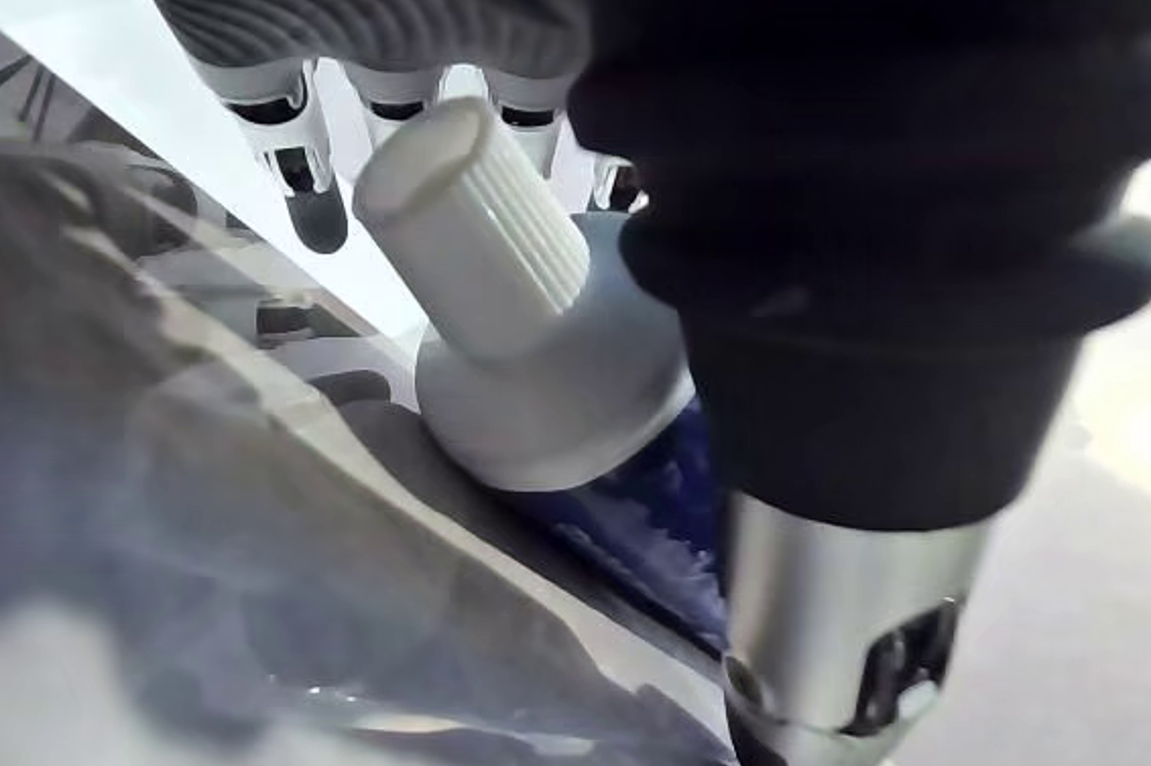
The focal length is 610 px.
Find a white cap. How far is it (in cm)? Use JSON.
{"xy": [476, 232], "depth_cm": 8.7}
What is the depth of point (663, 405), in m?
0.094
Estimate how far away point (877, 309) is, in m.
0.041
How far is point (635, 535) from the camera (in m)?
0.108
